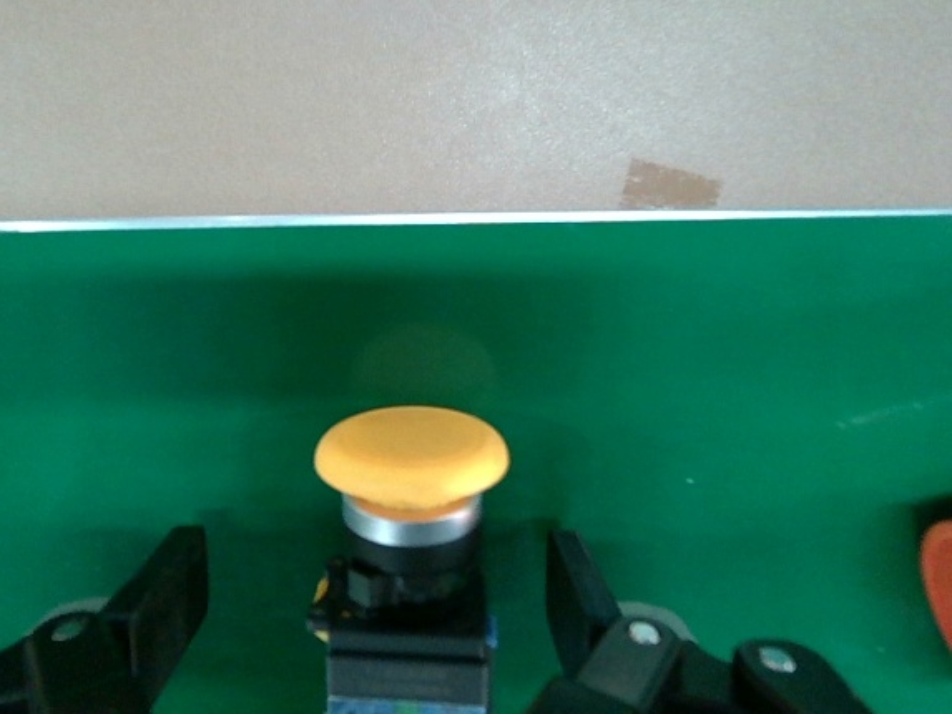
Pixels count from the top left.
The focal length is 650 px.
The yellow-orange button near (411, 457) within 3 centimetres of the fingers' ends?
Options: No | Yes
No
